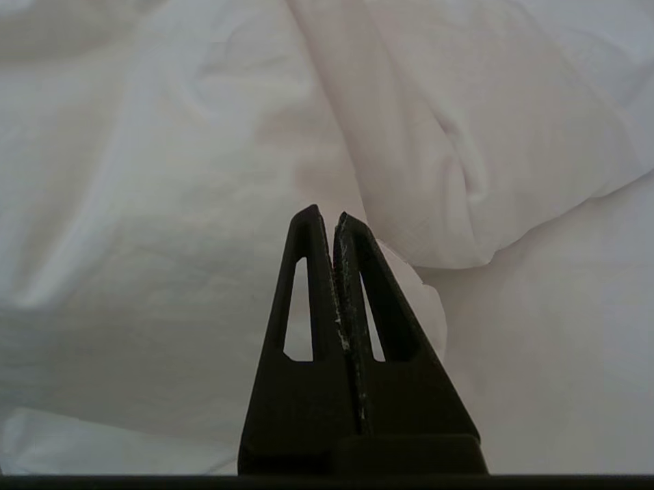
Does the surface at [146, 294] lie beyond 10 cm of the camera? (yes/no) yes
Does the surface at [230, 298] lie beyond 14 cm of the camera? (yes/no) yes
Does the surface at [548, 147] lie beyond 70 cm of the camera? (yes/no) no
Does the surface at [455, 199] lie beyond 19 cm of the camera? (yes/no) yes
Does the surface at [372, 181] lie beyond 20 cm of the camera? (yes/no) yes
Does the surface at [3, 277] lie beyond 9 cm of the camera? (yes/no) yes
